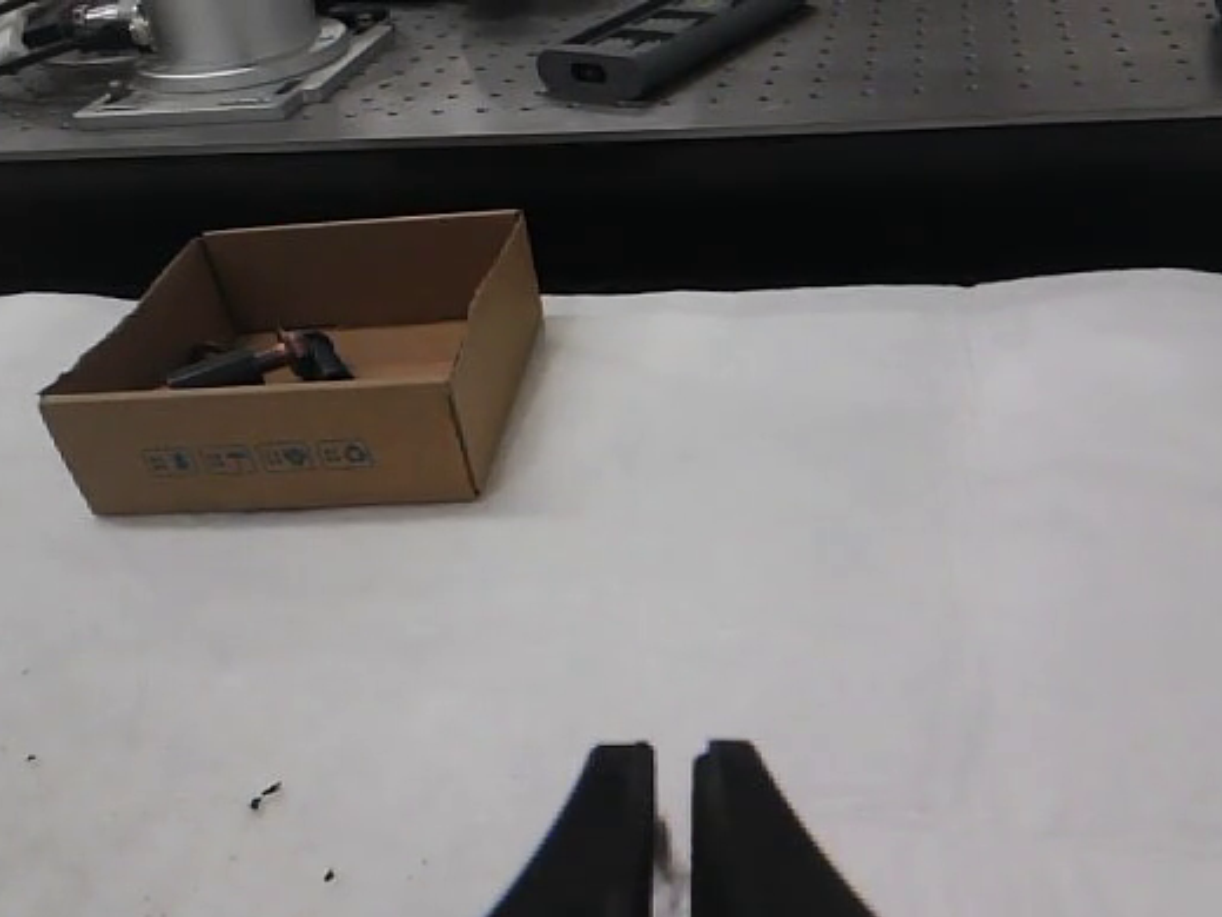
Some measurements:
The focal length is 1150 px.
If the robot shifts sideways to the camera's left, does it go toward or away from the white cloth near (1032,565)?
Away from
Does the white cloth near (1032,565) come after or before the image centre in a left-to-right scan?
After
